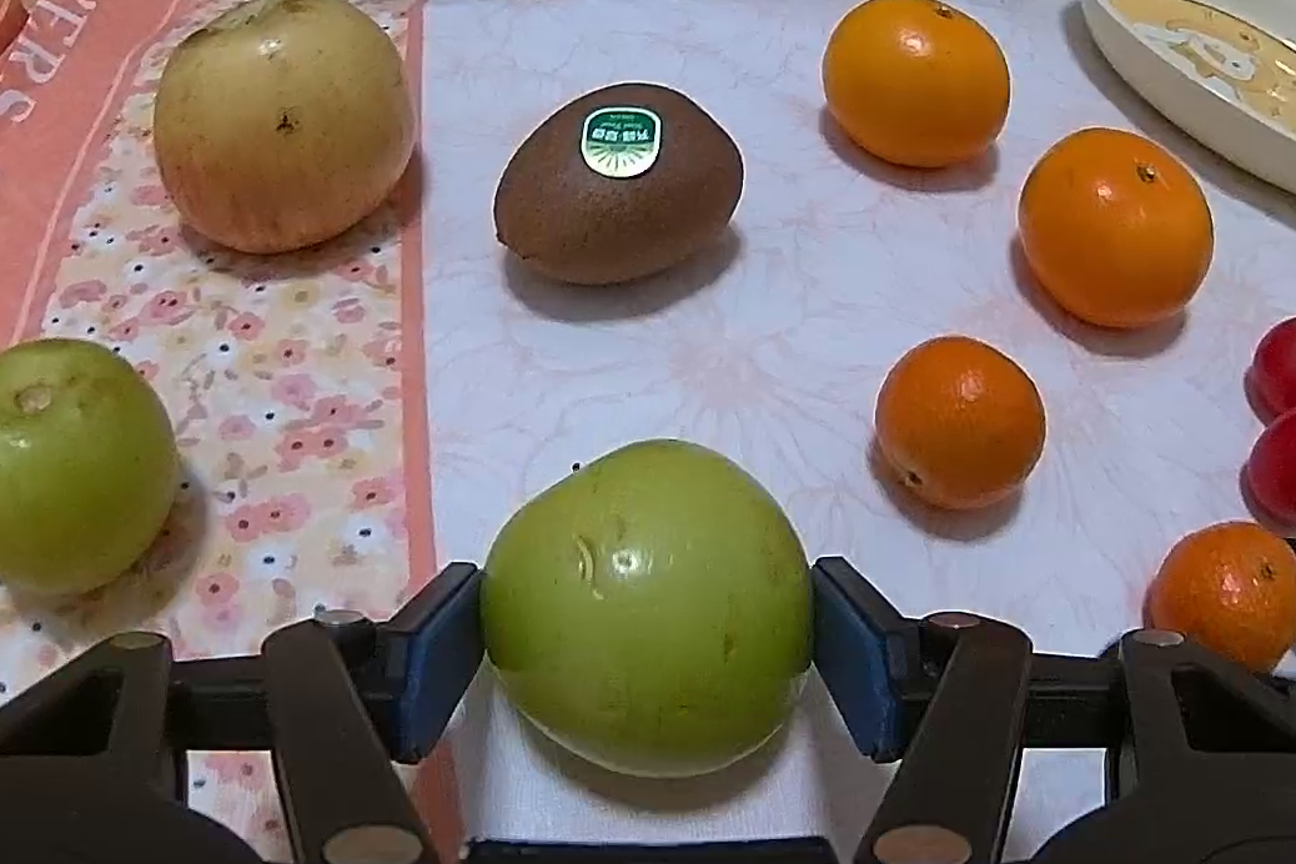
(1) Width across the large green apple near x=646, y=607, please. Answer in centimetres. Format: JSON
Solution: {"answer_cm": 4.9}
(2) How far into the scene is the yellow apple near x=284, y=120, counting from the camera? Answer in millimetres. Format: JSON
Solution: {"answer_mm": 207}
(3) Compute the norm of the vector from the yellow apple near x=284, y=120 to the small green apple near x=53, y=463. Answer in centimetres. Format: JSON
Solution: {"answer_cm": 10.1}
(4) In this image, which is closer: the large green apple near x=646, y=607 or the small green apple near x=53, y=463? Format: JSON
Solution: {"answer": "large green apple"}
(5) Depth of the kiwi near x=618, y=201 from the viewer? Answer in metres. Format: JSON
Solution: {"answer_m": 0.214}
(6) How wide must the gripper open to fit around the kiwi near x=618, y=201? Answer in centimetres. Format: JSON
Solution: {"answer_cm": 5.9}
